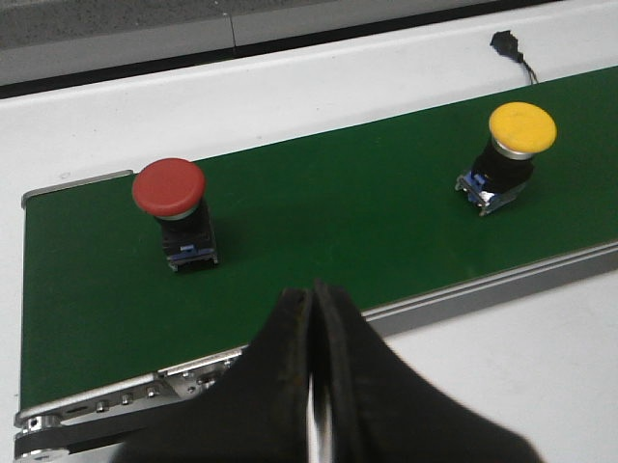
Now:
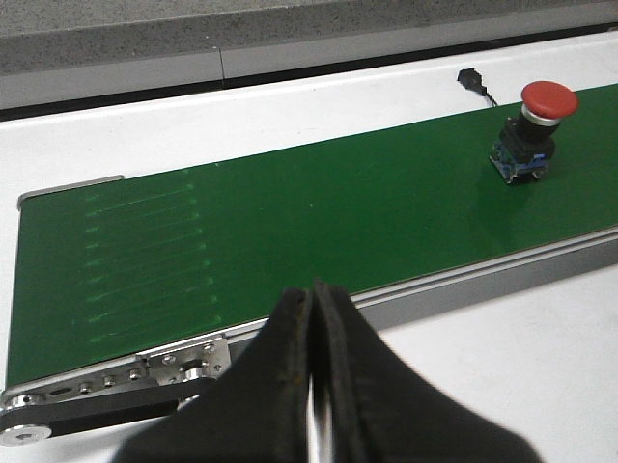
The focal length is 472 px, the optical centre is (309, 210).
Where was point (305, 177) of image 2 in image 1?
[326, 171]
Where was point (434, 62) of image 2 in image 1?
[464, 22]
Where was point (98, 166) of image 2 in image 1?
[105, 149]
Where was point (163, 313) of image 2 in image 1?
[180, 329]
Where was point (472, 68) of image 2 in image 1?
[508, 31]
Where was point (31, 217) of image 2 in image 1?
[37, 219]
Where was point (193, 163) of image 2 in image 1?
[205, 145]
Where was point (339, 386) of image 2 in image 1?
on the gripper
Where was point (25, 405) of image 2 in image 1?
[41, 428]
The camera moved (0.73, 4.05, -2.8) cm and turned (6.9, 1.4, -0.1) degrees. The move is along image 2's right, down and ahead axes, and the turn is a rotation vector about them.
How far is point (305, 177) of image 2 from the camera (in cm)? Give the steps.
Match in image 1: (326, 171)
Lens distortion: small
Without the rotation = (326, 171) rotated by (-6.9, -1.4, 0.1) degrees = (314, 228)
Shift in y = 228 - 177 = 51 px
Pixels from centre = 228 - 210 = 18 px
Depth = (focal length * move down - pixels from centre * move ahead) / shift = (472 * 4.05 - 18 * (-2.8)) / 51 = (1911.6 - (-50.4)) / 51 = 1962 / 51 = 38.5 cm
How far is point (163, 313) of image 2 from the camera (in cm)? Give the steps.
Match in image 1: (180, 329)
Lens distortion: small
Without the rotation = (180, 329) rotated by (-6.9, -1.4, 0.1) degrees = (162, 393)
Shift in y = 393 - 313 = 80 px
Pixels from centre = 393 - 210 = 183 px
Depth = (focal length * move down - pixels from centre * move ahead) / shift = (472 * 4.05 - 183 * (-2.8)) / 80 = (1911.6 - (-512.4)) / 80 = 2424 / 80 = 30.3 cm
